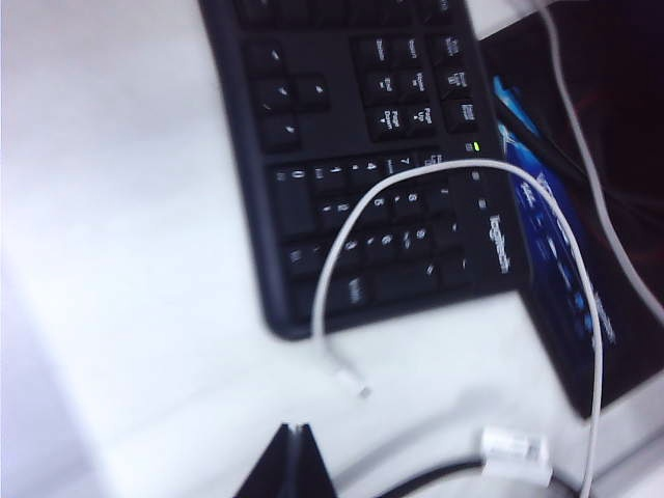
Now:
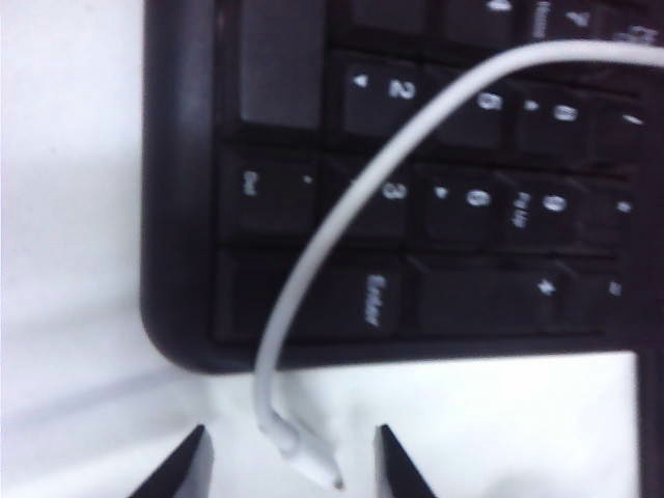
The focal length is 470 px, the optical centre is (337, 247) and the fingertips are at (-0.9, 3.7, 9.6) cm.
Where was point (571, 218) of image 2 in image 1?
[431, 237]
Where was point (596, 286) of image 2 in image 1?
[456, 263]
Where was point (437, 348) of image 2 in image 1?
[391, 307]
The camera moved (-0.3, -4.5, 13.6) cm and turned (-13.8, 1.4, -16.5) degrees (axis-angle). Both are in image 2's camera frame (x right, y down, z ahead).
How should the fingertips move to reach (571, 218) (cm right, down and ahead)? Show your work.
Match in image 1: (431, 237)
Lens distortion: small
Corrected for the turn = (431, 237) rotated by (13.8, -1.4, 16.5) degrees = (437, 150)
Parallax in x = 437 - 571 = -134 px
Pixels from centre = 437 - 337 = 100 px
Depth = (focal length * move right - pixels from centre * move ahead) / parallax = (470 * (-0.3) - 100 * 13.6) / (-134) = (-141 - 1360) / (-134) = -1501 / (-134) = 11.2 cm
Right of the camera = (x - centre x) * depth / focal length = (571 - 337) * 11.2 / 470 = 5.6 cm
Down from the camera = (y - centre y) * depth / focal length = (218 - 247) * 11.2 / 470 = -0.7 cm
From the fingertips = (right, down, depth) - fingertips = (5.6, -0.7, 11.2) - (-0.9, 3.7, 9.6) = (6.5, -4.4, 1.6) cm
If I closed now, would that point be between the fingertips? no
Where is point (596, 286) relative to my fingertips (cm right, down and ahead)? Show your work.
Match in image 1: (456, 263)
Lens distortion: small
Corrected for the turn = (456, 263) rotated by (13.8, -1.4, 16.5) degrees = (452, 182)
Parallax in x = 452 - 596 = -144 px
Pixels from centre = 452 - 337 = 115 px
Depth = (focal length * move right - pixels from centre * move ahead) / parallax = (470 * (-0.3) - 115 * 13.6) / (-144) = (-141 - 1564) / (-144) = -1705 / (-144) = 11.8 cm
Right of the camera = (x - centre x) * depth / focal length = (596 - 337) * 11.8 / 470 = 6.5 cm
Down from the camera = (y - centre y) * depth / focal length = (286 - 247) * 11.8 / 470 = 1.0 cm
From the fingertips = (right, down, depth) - fingertips = (6.5, 1.0, 11.8) - (-0.9, 3.7, 9.6) = (7.4, -2.7, 2.2) cm
If I closed now, would that point be between the fingertips? no
